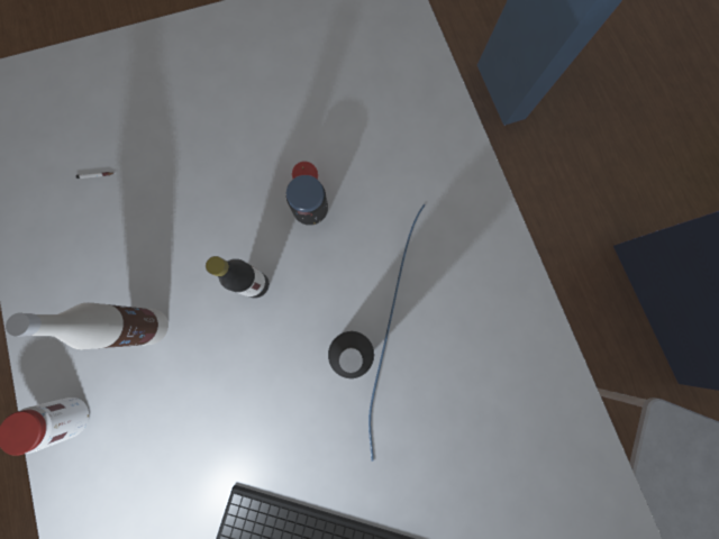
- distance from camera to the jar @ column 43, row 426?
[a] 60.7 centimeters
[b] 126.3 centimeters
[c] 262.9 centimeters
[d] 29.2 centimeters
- a
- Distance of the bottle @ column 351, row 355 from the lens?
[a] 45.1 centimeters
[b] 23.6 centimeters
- a
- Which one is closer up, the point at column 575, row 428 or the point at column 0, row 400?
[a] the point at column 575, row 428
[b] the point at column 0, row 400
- a
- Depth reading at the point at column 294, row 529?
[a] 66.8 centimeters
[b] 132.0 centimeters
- a
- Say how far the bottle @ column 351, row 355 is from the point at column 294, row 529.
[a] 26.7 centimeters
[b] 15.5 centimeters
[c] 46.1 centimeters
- c
